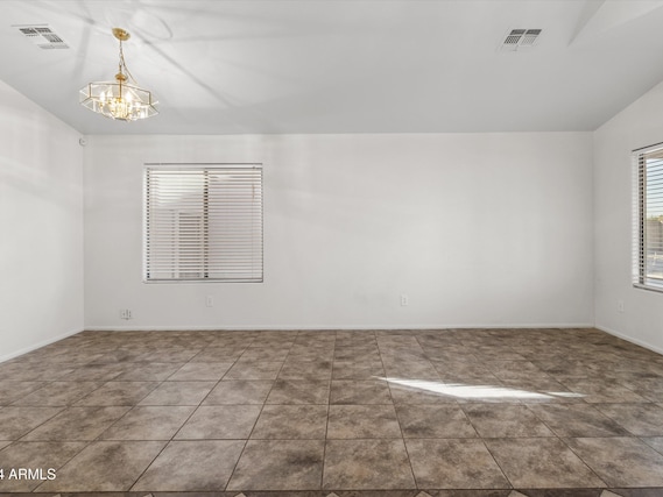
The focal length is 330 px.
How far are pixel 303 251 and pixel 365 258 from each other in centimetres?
86

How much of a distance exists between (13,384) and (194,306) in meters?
1.91

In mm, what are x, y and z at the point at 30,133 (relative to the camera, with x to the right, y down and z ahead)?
(-3432, -1320, 3896)

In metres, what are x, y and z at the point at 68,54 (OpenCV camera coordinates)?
(-2.48, -1.84, 3.20)

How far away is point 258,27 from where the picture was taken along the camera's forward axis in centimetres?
284

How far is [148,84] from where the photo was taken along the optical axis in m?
3.56

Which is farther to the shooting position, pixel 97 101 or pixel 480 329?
pixel 480 329

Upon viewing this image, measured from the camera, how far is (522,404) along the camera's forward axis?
2398 mm

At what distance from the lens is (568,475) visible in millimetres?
1653

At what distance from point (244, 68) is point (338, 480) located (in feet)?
11.7

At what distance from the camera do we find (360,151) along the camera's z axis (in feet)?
14.9

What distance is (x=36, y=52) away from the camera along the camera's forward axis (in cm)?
319

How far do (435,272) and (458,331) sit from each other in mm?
840

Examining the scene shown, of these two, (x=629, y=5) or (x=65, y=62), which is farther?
(x=65, y=62)

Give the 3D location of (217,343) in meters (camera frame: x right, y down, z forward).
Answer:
(-1.38, 1.16, 4.03)

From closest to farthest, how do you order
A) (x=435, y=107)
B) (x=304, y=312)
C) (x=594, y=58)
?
1. (x=594, y=58)
2. (x=435, y=107)
3. (x=304, y=312)

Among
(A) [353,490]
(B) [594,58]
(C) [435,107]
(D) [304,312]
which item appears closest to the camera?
(A) [353,490]

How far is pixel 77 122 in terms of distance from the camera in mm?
4362

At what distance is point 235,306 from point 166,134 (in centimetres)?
257

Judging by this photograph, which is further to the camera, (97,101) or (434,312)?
(434,312)

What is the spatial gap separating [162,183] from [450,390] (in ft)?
14.6

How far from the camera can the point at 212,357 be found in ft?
11.7

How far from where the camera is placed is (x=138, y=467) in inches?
72.1
